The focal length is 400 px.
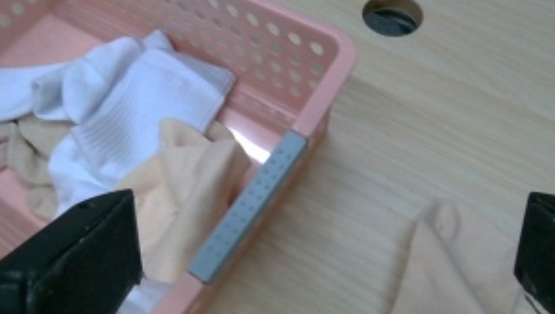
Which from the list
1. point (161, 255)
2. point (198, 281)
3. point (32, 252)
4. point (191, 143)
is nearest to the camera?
point (32, 252)

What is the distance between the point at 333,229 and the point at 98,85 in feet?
0.600

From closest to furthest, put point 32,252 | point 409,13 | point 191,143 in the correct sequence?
1. point 32,252
2. point 191,143
3. point 409,13

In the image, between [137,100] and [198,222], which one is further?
[137,100]

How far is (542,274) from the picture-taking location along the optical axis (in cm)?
7.8

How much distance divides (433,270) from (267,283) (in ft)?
0.330

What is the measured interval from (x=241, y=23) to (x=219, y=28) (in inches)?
0.98

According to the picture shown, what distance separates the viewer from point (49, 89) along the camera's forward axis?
0.877 ft

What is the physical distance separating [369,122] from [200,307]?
0.167 metres

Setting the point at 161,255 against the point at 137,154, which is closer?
the point at 161,255

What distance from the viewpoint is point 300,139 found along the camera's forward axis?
18.8 centimetres

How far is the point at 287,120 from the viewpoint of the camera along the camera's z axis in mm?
288

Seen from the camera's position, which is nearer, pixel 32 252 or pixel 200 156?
pixel 32 252

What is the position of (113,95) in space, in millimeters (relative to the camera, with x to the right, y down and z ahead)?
(-111, -42, 278)

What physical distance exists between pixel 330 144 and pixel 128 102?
5.53 inches

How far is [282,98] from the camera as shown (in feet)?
0.953

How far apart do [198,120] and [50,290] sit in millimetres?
216

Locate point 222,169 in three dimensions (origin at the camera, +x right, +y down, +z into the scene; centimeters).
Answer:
(-2.9, 0.7, 21.5)

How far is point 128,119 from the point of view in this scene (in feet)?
0.891

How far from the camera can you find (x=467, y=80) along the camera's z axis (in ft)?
0.978

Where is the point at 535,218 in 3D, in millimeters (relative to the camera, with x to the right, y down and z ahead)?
(53, 13, 79)

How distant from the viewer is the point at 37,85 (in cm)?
26.5

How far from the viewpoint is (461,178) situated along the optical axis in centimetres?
26.2
